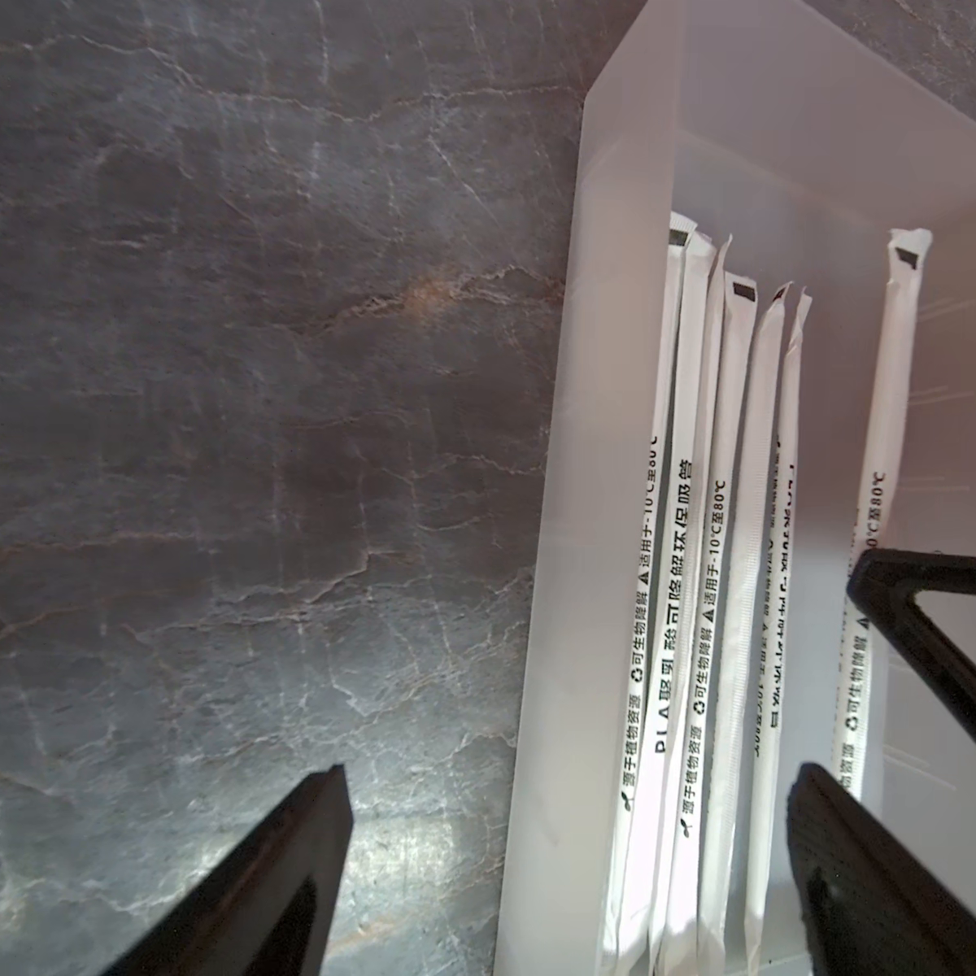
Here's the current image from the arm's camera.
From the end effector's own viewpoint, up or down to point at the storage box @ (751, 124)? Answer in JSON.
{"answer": "up"}

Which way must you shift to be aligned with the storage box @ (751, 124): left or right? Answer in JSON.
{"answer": "right"}

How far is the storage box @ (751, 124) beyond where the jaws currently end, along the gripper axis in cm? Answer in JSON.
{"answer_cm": 16.7}

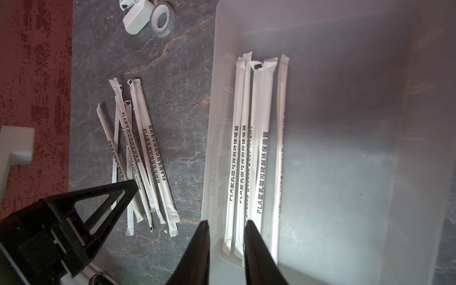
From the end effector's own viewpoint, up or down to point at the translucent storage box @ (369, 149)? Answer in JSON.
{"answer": "up"}

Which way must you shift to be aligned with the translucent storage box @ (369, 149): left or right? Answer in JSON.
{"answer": "right"}

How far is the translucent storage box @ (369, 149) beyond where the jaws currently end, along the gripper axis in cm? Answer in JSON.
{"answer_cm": 7.1}

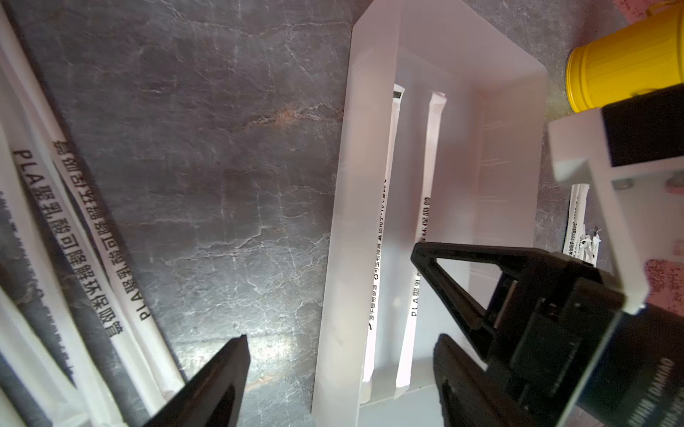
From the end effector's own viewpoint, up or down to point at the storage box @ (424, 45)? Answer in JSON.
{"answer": "up"}

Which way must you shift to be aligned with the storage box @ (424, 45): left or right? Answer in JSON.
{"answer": "right"}

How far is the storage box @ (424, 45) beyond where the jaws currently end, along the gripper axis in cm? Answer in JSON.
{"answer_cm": 17.4}

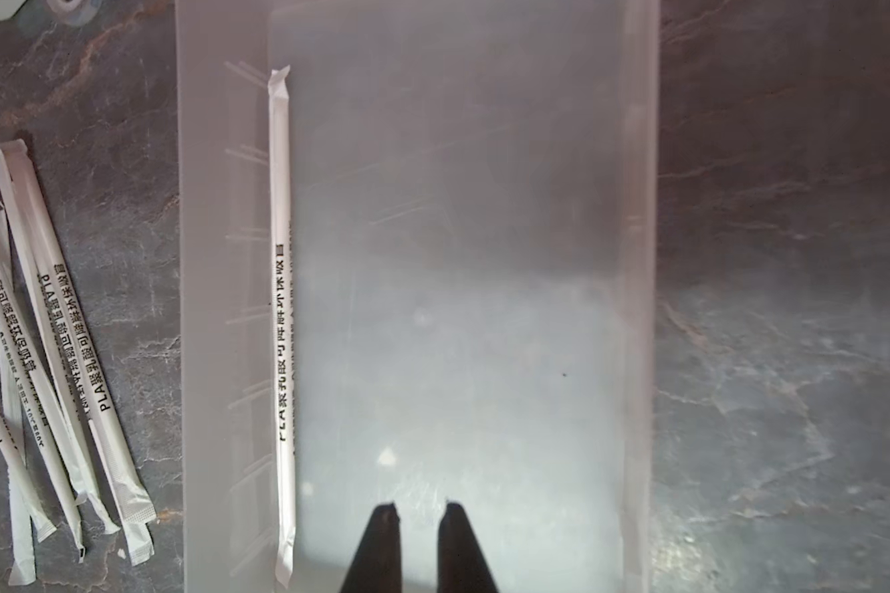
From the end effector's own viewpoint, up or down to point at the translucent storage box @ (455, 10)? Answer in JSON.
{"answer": "up"}

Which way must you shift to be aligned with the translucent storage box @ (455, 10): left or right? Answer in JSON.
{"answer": "right"}

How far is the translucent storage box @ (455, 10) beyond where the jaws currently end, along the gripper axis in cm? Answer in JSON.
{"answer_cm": 16.1}

